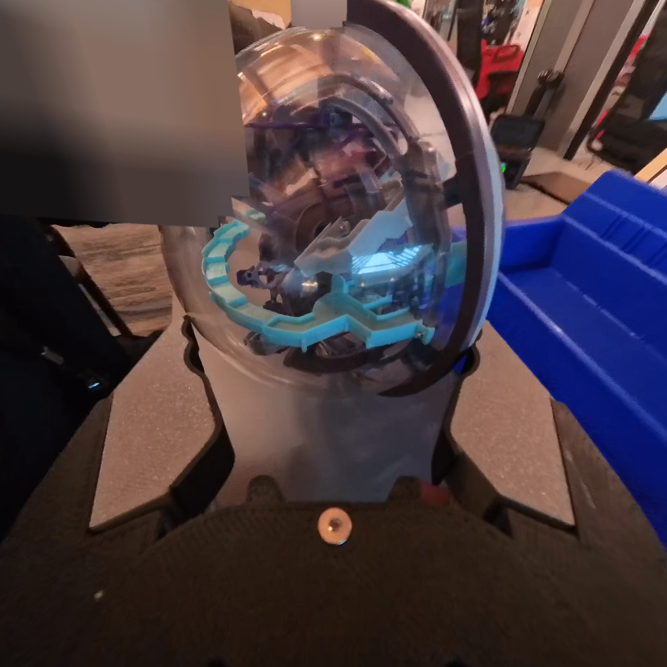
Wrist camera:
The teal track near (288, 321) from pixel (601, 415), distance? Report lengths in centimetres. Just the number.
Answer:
13.4
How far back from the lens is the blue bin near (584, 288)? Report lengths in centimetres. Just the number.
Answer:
29.8
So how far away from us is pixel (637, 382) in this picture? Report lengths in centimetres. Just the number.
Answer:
22.9
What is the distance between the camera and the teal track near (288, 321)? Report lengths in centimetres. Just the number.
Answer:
9.0
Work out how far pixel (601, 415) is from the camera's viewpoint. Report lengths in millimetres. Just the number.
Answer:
116
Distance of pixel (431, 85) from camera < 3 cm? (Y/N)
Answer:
N.
